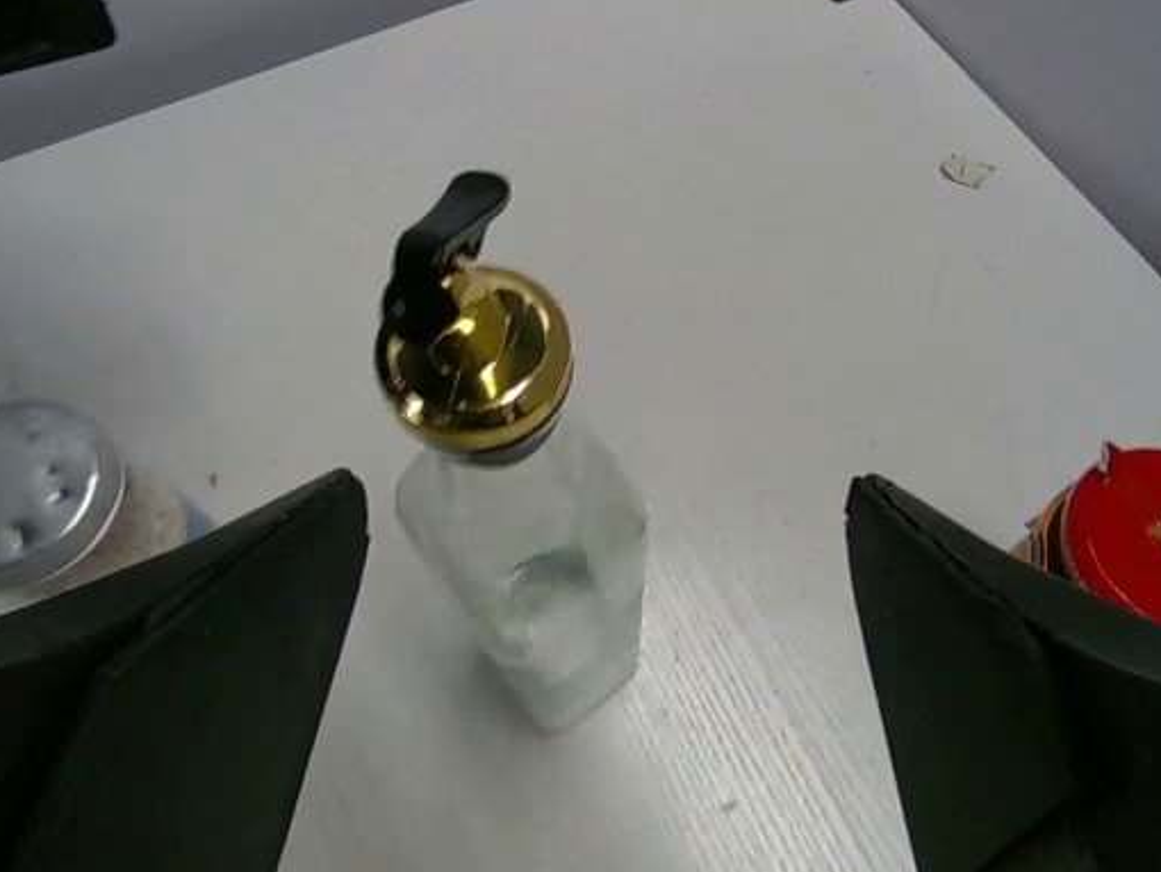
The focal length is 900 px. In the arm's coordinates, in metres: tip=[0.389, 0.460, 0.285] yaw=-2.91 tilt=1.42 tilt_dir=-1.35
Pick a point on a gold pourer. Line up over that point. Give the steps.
Gold pourer: pixel (472, 351)
Spot straight below the gripper: (609, 746)
Error right in the picture ≈ -0.022 m
Error up in the picture ≈ 0.019 m
Picture right, in the arm's axes = (cos(yaw), sin(yaw)) = (cos(-2.91), sin(-2.91)) = (-0.973, -0.230)
Picture up, in the arm's axes = (-sin(yaw), cos(yaw)) = (0.230, -0.973)
Move = error right · picture right + error up · picture up = -0.022 · (-0.973, -0.230) + 0.019 · (0.230, -0.973) = (0.026, -0.013) m
Target = tip + move = (0.389, 0.460) + (0.026, -0.013) = (0.415, 0.447) m
Distance to move = √(0.026² + (-0.013)²) = 0.029 m
Lined up before moving (within 0.02 m)? 0.029 ≥ 0.02, so no
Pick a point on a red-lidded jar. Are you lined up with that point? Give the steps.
Red-lidded jar: pixel (1155, 529)
Spot straight below the gripper: (609, 746)
Error right in the picture ≈ 0.170 m
Error up in the picture ≈ 0.043 m
Picture right, in the arm's axes = (cos(yaw), sin(yaw)) = (cos(-2.91), sin(-2.91)) = (-0.973, -0.230)
Picture up, in the arm's axes = (-sin(yaw), cos(yaw)) = (0.230, -0.973)
Move = error right · picture right + error up · picture up = 0.170 · (-0.973, -0.230) + 0.043 · (0.230, -0.973) = (-0.156, -0.081) m
Target = tip + move = (0.389, 0.460) + (-0.156, -0.081) = (0.233, 0.379) m
Distance to move = √((-0.156)² + (-0.081)²) = 0.176 m
Lined up (within 0.02 m)? 0.176 ≥ 0.02, so no
